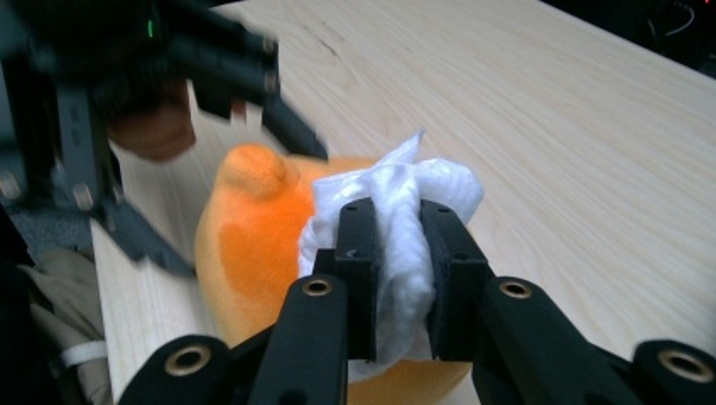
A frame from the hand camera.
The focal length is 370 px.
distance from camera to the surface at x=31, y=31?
13.6 centimetres
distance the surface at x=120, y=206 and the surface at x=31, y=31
7.3 centimetres
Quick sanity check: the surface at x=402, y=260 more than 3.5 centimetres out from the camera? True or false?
true
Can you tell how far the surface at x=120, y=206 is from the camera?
13.7 centimetres
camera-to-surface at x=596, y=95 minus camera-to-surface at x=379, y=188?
26.8 centimetres
